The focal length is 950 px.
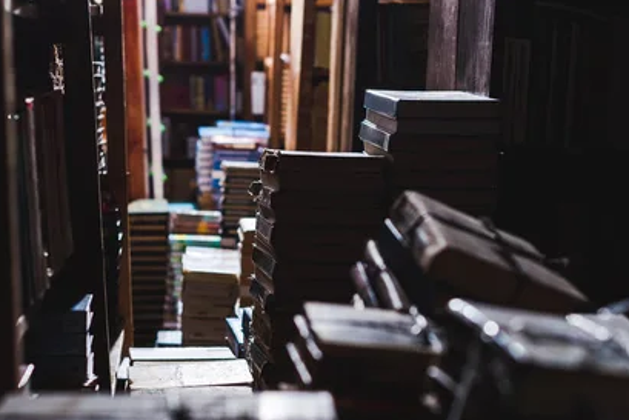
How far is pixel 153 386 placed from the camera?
4253mm

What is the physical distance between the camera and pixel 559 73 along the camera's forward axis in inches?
145

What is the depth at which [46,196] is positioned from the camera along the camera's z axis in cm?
296

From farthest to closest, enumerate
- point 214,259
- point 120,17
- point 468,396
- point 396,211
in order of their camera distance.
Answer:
point 214,259
point 120,17
point 396,211
point 468,396

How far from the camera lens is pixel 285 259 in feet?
11.6

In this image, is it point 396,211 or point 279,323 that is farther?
point 279,323

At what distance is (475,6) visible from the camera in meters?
3.71

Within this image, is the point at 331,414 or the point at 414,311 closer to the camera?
the point at 331,414

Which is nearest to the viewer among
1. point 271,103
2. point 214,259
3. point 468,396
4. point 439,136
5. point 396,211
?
point 468,396

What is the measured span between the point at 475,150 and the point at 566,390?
183cm

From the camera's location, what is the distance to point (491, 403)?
5.66 feet

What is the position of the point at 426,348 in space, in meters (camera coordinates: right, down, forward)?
(0.25, 0.31, 2.09)

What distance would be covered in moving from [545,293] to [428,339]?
12.8 inches

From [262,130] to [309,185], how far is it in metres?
4.84

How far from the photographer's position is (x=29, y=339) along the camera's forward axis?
10.8 feet

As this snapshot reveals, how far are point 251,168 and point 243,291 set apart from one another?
3.88ft

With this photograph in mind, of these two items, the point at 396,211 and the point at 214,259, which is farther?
the point at 214,259

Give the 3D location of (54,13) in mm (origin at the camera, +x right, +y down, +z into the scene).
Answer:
(-965, -731, 3480)

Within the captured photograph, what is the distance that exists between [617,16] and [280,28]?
439 centimetres

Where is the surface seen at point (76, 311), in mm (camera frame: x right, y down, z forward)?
(-850, 362, 3351)

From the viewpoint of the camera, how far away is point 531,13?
364 centimetres

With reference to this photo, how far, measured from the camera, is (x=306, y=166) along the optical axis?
3462 mm

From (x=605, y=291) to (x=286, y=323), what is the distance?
4.62 feet
